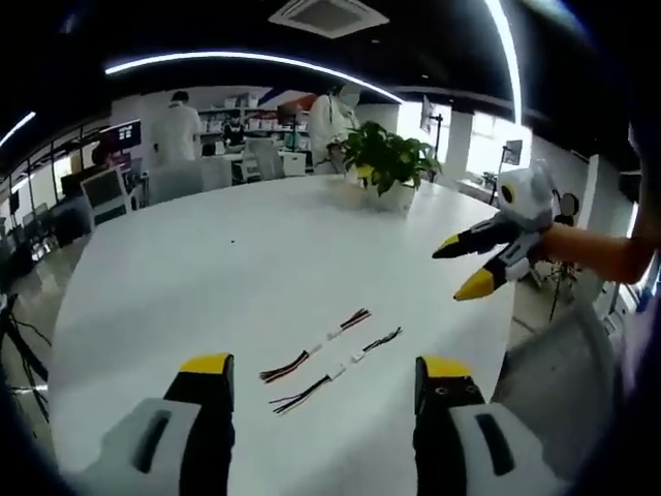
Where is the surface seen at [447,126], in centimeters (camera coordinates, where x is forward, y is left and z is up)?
(419.8, -299.5, 329.9)

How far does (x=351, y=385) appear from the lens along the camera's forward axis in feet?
0.738

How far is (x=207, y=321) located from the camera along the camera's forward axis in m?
0.281

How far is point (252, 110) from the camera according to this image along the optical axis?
4413 millimetres

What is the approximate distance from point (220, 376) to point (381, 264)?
1.404 feet

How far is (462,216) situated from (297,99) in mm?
5819

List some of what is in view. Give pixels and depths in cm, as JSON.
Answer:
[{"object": "white tabletop", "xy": [258, 258], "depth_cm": 44.5}]

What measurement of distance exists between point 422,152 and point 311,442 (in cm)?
81.6

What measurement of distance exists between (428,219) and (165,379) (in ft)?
2.925

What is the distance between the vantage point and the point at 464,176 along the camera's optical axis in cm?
434.0

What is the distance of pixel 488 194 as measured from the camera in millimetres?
2642

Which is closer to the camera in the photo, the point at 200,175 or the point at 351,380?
the point at 351,380

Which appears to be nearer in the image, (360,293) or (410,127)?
(360,293)

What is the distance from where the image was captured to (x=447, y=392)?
6.6 cm

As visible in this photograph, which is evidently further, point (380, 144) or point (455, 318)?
point (380, 144)

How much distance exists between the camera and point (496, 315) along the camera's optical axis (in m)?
0.332

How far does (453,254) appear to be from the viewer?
0.279 m

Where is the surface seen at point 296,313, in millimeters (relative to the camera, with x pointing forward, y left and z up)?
(323, 50, -86)
